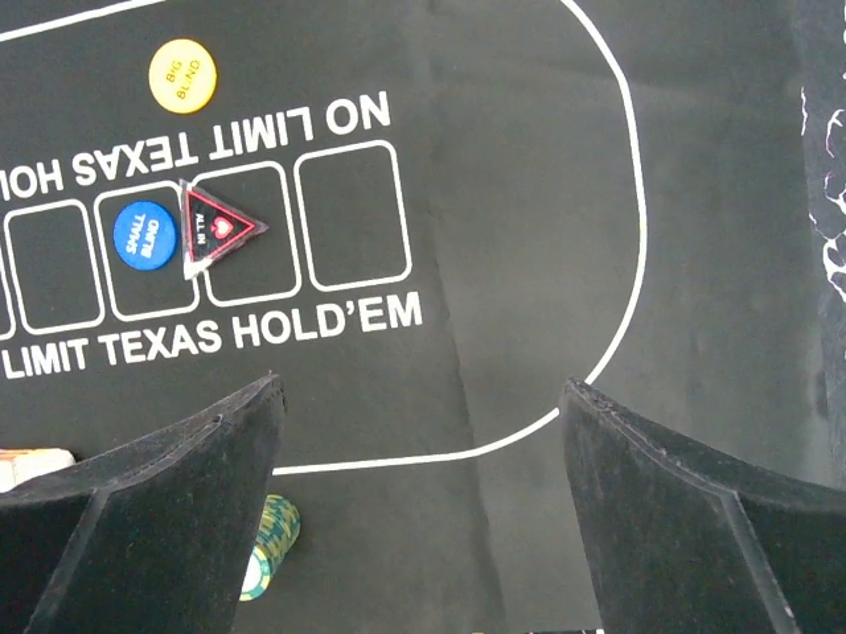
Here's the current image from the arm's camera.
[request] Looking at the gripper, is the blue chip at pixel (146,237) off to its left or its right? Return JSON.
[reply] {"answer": "left"}
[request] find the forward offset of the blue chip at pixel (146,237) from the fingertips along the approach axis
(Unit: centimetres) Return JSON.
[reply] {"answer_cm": 20.6}
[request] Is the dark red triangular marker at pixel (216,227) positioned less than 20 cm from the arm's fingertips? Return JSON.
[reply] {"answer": false}
